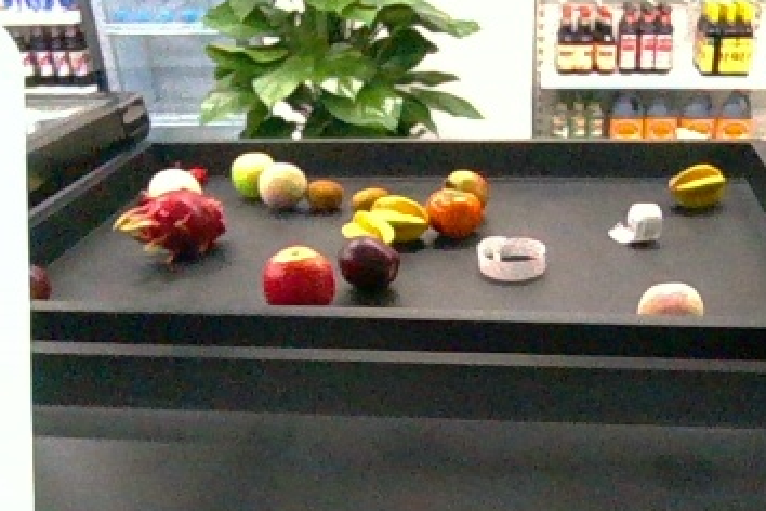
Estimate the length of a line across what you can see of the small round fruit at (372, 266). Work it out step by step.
Real size ≈ 8.3 cm
Endpoints: (340, 250), (394, 277)
Apparent size = √((394 − 340)² + (277 − 250)²) = 60 px
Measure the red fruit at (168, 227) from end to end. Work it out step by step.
Real size ≈ 13.5 cm
Endpoints: (135, 235), (223, 215)
Apparent size = √((223 − 135)² + (235 − 215)²) = 90 px
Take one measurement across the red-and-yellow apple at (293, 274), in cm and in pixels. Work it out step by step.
Real size ≈ 9.0 cm
Endpoints: (262, 274), (334, 274)
Apparent size = 334 − 262 = 72 px
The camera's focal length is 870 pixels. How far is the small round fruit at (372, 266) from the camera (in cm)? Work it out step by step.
Distance = focal length × real size / apparent size = 870 × 8.3 / 60 = 120.4 cm
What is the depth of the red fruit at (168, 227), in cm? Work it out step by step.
Distance = focal length × real size / apparent size = 870 × 13.5 / 90 = 130.5 cm
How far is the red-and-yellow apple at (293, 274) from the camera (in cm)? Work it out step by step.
Distance = focal length × real size / apparent size = 870 × 9.0 / 72 = 108.8 cm
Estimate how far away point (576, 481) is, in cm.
82.6
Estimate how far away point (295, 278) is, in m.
1.10
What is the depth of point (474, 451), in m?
0.87
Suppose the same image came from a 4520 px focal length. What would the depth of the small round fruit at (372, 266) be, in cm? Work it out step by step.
Distance = focal length × real size / apparent size = 4520 × 8.3 / 60 = 625.3 cm
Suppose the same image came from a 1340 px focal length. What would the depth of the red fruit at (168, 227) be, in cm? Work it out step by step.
Distance = focal length × real size / apparent size = 1340 × 13.5 / 90 = 201.0 cm
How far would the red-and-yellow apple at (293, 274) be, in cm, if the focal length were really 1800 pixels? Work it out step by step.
Distance = focal length × real size / apparent size = 1800 × 9.0 / 72 = 225.0 cm
